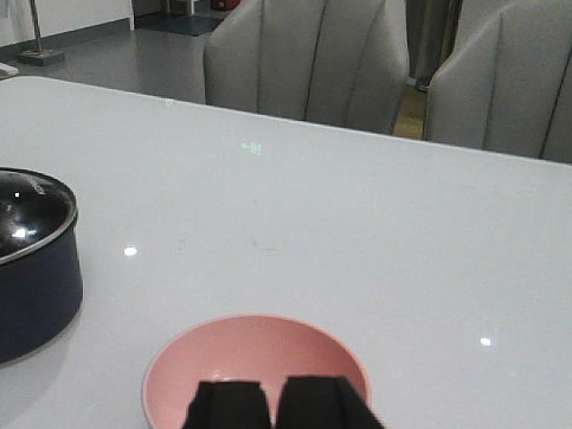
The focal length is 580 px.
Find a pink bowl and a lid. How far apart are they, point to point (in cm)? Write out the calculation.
Pink bowl: pixel (264, 349), depth ~ 40.3 cm
Lid: pixel (27, 211), depth ~ 44.4 cm
Gap across the image ~ 20.4 cm
Depth gap = 44.4 - 40.3 = 4.1 cm
Total distance = sqrt(gap across the image**2 + depth gap**2) = sqrt(20.4**2 + 4.1**2) = 20.8 cm
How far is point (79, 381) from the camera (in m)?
0.42
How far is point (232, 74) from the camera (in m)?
1.37
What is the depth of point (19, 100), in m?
0.98
